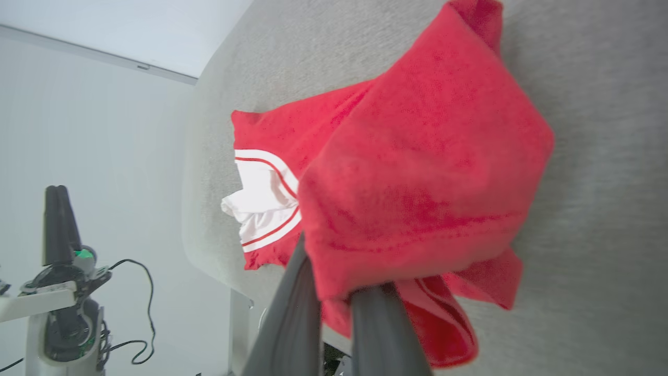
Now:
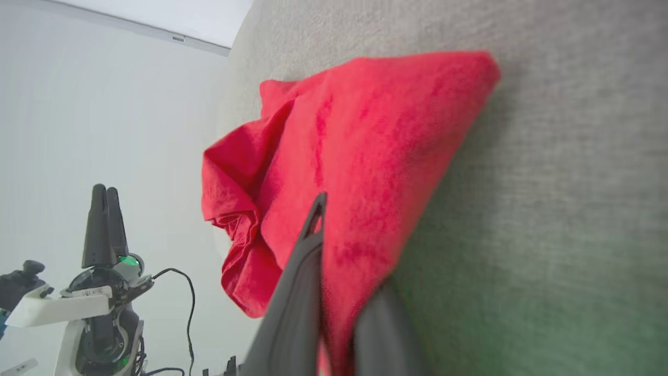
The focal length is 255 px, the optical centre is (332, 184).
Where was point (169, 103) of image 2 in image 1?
[134, 126]
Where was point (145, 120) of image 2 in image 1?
[110, 143]
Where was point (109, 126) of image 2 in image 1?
[73, 149]
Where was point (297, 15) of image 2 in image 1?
[261, 66]
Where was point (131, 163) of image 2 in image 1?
[95, 184]
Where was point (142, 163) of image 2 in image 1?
[107, 184]
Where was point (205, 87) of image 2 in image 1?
[169, 112]
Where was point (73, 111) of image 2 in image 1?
[37, 135]
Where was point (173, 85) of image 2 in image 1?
[138, 110]
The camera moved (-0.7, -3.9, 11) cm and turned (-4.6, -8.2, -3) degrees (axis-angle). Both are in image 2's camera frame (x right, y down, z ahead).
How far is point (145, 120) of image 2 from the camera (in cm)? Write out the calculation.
Match in image 1: (110, 143)
Lens distortion: too large to triangulate
Estimated depth ≈ 84.1 cm
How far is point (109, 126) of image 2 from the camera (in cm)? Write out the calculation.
Match in image 1: (73, 149)
Lens distortion: too large to triangulate
Estimated depth ≈ 79.2 cm
